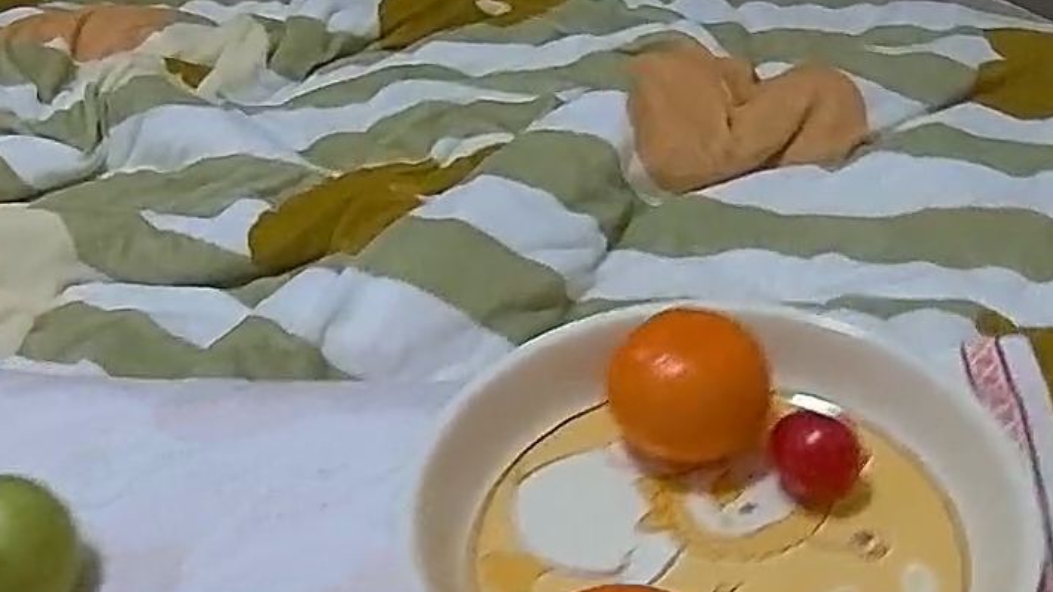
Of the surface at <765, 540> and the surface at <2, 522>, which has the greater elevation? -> The surface at <2, 522>.
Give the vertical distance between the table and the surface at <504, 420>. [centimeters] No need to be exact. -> Approx. 2cm.
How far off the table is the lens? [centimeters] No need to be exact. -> Approx. 28cm.
